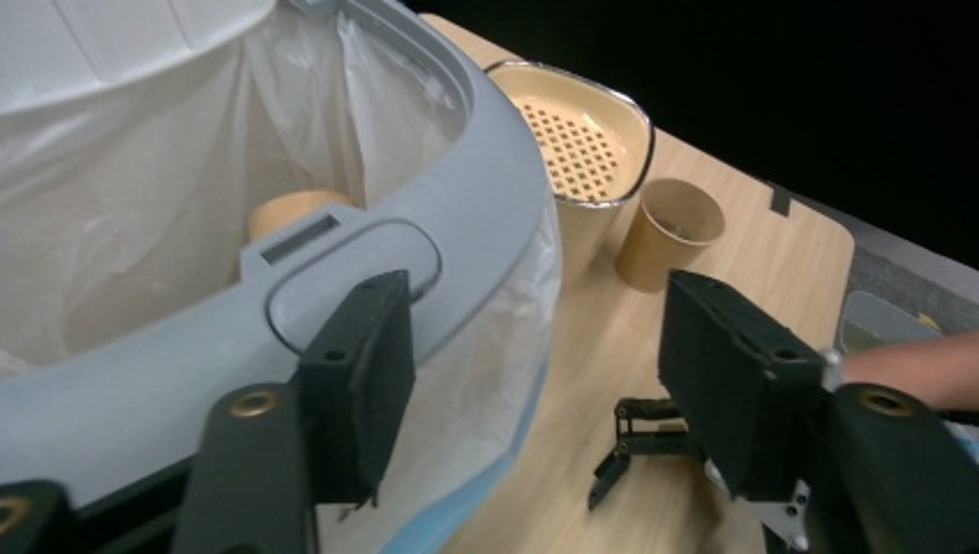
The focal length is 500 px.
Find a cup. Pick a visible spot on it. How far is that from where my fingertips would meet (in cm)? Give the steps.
Where the fingertips would meet: pixel (535, 305), depth ~ 11.2 cm
Cup: pixel (677, 220), depth ~ 43.7 cm
Forward = object depth - fingertip depth = 43.7 - 11.2 = 32.5 cm
Right of the fingertips ~ 15.6 cm
Down from the fingertips ~ -5.5 cm
Straight-line distance = sqrt(forward**2 + right**2 + down**2) = sqrt(32.5**2 + 15.6**2 + (-5.5)**2) = 36.5 cm
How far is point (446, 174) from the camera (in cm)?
13.4
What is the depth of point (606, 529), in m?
0.326
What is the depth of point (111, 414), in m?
0.088
